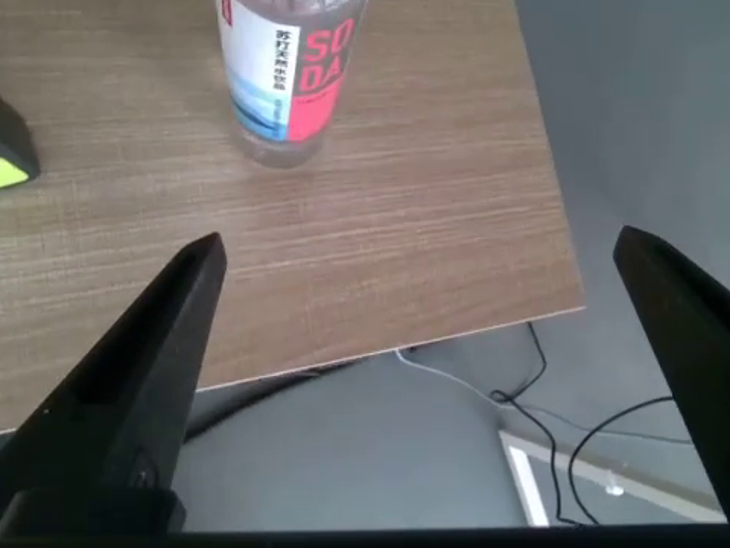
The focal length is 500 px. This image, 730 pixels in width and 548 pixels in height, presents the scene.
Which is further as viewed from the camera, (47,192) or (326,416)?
(326,416)

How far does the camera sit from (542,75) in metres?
1.250

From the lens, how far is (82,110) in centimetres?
28.1

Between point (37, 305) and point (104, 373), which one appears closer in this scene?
point (104, 373)

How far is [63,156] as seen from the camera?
275mm

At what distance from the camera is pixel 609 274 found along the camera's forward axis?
3.947 ft

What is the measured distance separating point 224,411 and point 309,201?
75.6cm

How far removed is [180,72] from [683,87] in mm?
1489

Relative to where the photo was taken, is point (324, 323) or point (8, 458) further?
point (324, 323)

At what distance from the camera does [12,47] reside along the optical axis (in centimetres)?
27.8

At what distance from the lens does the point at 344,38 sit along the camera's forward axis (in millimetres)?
188

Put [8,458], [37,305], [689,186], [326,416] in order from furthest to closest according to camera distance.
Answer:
[689,186]
[326,416]
[37,305]
[8,458]

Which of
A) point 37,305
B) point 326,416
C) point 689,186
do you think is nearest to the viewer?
point 37,305

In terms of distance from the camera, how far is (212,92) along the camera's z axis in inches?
11.69

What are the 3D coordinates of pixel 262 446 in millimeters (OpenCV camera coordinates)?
(-198, 331, 955)

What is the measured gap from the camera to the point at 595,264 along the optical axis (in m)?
1.195

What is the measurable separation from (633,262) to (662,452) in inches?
50.51

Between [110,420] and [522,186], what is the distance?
1.013 feet

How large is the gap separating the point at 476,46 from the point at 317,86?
0.183 meters

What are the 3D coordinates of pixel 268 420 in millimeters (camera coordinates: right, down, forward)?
(-189, 284, 966)

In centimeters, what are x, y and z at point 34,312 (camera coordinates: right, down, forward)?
(-17.4, 2.0, 26.2)

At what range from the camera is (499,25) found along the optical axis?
1.137 ft

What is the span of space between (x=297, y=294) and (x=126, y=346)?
0.208 m
